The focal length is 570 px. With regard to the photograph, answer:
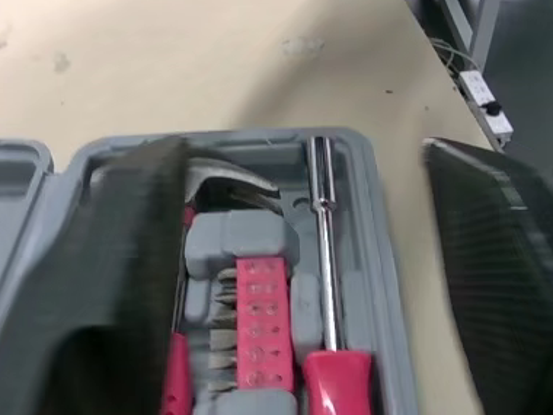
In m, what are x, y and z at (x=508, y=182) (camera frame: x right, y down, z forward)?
(0.031, -0.003, 0.075)

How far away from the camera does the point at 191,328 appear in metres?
0.18

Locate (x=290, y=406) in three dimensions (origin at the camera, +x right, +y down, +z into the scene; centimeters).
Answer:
(0.4, 5.3, 15.4)

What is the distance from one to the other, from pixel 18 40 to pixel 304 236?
0.25 meters

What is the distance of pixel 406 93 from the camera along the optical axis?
0.895 ft

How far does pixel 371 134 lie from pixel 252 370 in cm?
12.9

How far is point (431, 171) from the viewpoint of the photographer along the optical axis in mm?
107

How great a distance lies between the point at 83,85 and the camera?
0.30m

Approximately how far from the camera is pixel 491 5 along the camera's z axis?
1.16 meters

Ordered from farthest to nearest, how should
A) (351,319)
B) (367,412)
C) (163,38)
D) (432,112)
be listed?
(163,38) > (432,112) > (351,319) > (367,412)

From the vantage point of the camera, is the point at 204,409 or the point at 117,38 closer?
the point at 204,409

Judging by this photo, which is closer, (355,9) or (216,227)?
(216,227)

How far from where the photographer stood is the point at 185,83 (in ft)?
0.96

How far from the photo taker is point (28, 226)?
0.21m

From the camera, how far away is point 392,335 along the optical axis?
16.8 centimetres

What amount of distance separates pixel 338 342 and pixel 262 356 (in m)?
0.02

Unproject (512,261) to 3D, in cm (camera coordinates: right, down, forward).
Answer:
(2.9, 0.6, 6.9)

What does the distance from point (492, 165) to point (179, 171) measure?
0.05m

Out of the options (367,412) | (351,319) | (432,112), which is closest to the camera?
(367,412)

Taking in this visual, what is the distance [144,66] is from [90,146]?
0.10 metres

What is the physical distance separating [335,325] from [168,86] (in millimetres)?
173

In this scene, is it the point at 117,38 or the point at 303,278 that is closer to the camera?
the point at 303,278

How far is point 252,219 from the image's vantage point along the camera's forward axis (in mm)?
203
